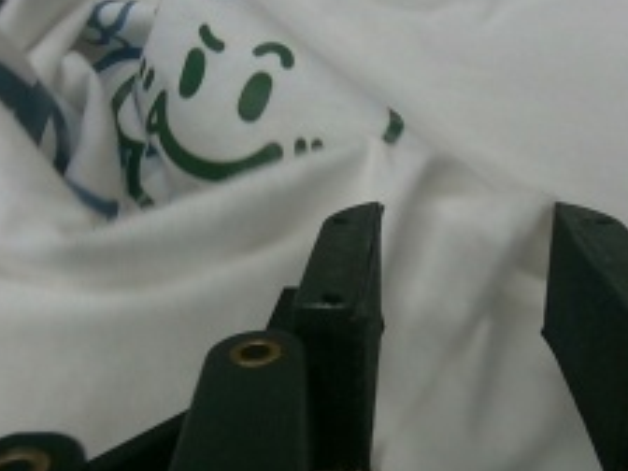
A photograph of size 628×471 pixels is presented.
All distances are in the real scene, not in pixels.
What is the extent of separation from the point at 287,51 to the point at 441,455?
0.342 feet

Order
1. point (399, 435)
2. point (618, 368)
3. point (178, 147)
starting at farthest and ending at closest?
point (178, 147) > point (399, 435) > point (618, 368)

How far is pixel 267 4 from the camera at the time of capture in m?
0.212

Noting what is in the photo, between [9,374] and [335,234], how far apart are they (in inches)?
3.55

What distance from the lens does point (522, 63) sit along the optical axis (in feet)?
0.587

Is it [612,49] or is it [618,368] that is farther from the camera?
[612,49]

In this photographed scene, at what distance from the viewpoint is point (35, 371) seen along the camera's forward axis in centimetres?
14.2

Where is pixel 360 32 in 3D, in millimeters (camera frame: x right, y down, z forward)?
(16, -67, 198)

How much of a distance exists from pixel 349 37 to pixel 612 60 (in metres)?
0.084

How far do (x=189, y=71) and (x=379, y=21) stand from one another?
0.070 m

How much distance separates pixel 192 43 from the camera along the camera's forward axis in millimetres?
165

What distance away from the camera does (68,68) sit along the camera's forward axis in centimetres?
18.6

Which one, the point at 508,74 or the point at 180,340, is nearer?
the point at 180,340

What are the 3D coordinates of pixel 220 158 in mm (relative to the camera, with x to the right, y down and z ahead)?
(-22, -19, 155)

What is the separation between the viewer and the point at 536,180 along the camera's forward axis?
160 mm

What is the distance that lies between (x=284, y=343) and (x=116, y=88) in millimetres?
138

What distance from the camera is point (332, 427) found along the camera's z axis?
7.5 centimetres

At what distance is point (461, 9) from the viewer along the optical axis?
0.194 m

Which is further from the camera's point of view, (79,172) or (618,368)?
(79,172)

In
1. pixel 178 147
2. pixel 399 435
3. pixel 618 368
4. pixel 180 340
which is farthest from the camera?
pixel 178 147

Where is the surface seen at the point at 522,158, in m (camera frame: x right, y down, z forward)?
(0.059, -0.022, 0.164)

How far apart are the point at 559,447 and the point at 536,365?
0.017 m

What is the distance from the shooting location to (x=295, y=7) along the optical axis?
209mm
